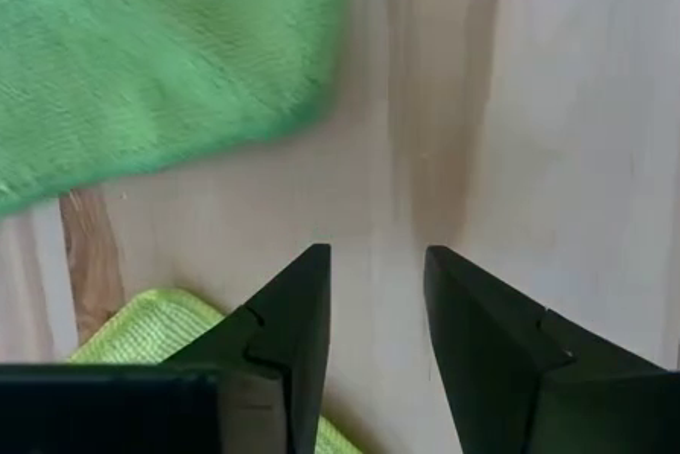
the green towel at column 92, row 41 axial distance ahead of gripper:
3.7 cm.
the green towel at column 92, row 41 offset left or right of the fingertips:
Left 7.6 cm.
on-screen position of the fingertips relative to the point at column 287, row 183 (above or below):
Below.
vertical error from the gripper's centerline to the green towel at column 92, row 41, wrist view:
Up 4.7 cm.
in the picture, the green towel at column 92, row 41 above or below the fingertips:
Above.
